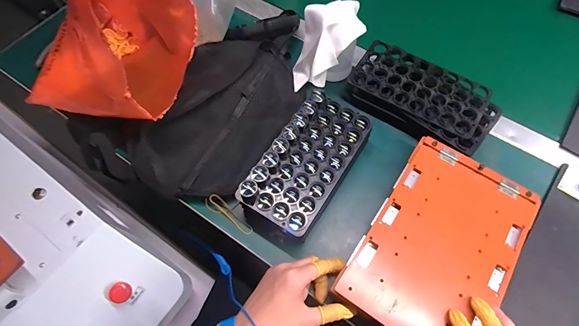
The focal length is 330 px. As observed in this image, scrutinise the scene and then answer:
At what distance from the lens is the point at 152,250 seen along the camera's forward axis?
0.589m

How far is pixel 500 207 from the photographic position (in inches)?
15.98

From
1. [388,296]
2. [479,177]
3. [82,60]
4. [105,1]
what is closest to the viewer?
[388,296]

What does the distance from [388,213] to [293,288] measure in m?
0.152

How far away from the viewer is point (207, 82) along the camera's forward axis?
52.7 cm

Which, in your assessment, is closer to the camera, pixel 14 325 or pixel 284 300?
pixel 284 300

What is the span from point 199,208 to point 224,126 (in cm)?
13.1

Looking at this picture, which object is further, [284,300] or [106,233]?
[106,233]

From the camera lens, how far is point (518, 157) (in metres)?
0.479

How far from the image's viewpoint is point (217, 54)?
0.556m

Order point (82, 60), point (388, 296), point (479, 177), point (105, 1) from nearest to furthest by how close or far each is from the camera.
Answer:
1. point (388, 296)
2. point (479, 177)
3. point (82, 60)
4. point (105, 1)

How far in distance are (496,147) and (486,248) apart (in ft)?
0.593

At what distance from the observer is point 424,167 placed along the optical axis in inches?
17.21

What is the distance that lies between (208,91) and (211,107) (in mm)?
26

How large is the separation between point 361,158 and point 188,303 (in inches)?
15.15

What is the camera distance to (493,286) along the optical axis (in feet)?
1.198

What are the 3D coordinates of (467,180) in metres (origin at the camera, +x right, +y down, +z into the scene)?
(0.234, 0.023, 0.425)

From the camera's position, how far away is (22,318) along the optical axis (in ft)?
1.460

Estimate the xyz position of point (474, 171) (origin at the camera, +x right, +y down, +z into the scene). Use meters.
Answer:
(0.247, 0.011, 0.430)

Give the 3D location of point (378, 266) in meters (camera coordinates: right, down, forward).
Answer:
(0.104, 0.119, 0.378)

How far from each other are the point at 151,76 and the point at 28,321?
0.374 metres

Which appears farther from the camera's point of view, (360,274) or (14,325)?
(14,325)

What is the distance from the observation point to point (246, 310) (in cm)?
37.5
